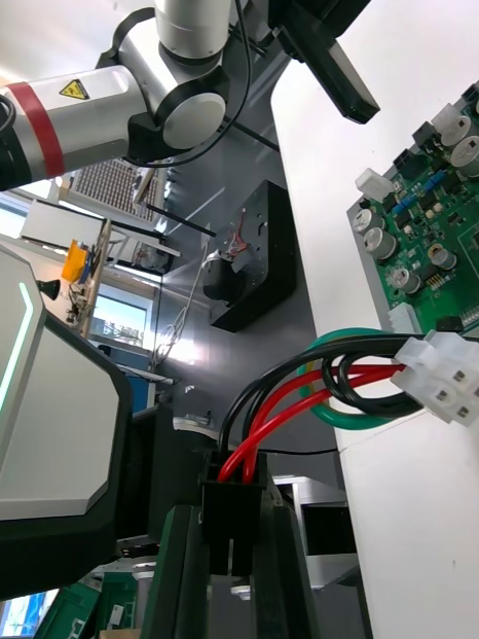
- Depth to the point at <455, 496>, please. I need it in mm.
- approximately 340 millimeters
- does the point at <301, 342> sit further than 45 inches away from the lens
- yes
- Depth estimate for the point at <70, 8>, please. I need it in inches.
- approximately 147.5 inches
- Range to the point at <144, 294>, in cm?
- approximately 403.1 centimeters
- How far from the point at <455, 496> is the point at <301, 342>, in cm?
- approximately 146.2 centimeters
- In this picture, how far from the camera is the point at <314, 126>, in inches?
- approximately 29.8 inches
